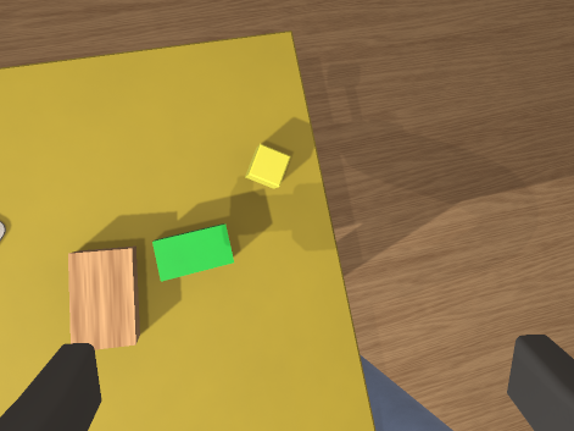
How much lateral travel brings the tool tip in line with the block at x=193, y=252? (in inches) left 2.4 in
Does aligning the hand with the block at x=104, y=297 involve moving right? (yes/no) no
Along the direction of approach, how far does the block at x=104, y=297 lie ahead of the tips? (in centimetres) around 17.3 cm
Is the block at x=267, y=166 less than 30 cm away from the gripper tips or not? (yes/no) yes
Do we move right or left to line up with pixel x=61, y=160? left
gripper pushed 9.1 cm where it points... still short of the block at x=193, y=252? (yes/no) yes
